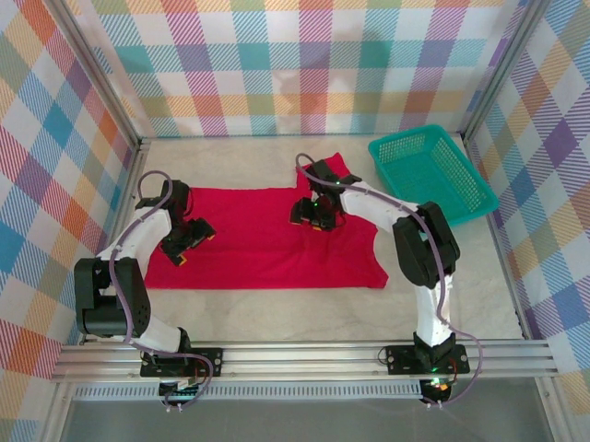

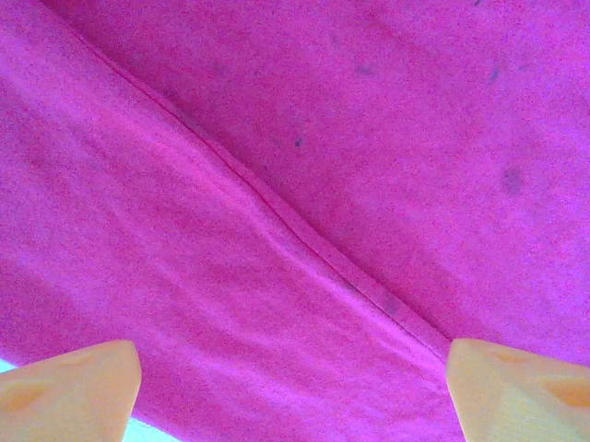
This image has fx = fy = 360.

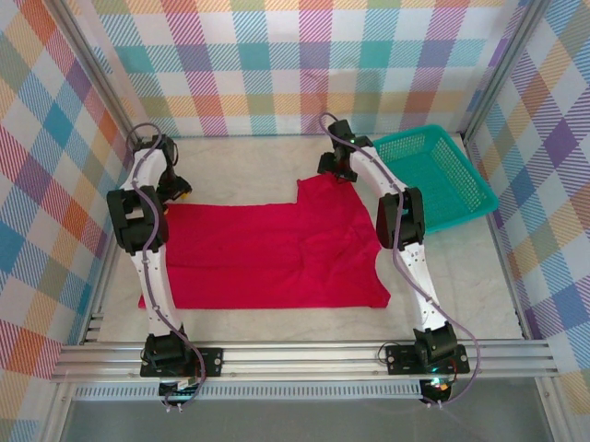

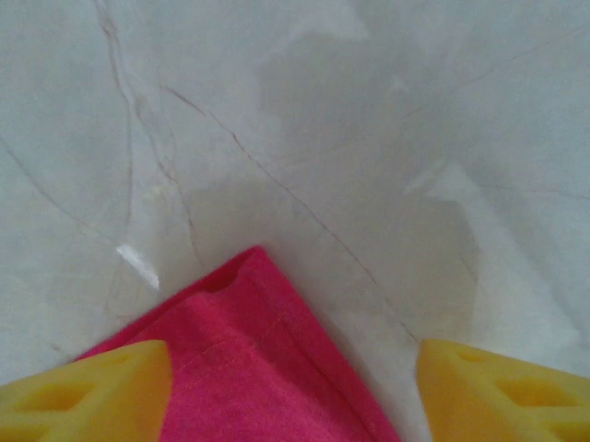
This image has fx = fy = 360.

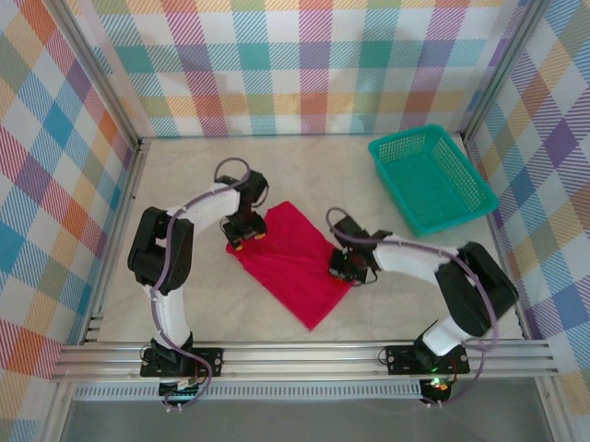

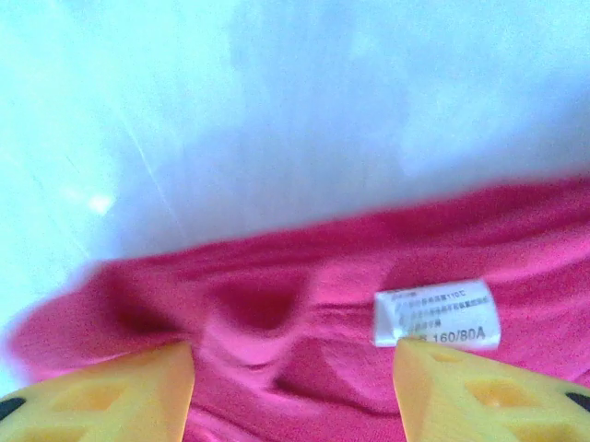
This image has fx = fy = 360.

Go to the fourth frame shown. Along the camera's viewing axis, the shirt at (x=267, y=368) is 0.096 m out.
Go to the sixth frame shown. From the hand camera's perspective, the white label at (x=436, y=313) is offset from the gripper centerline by 0.003 m up.
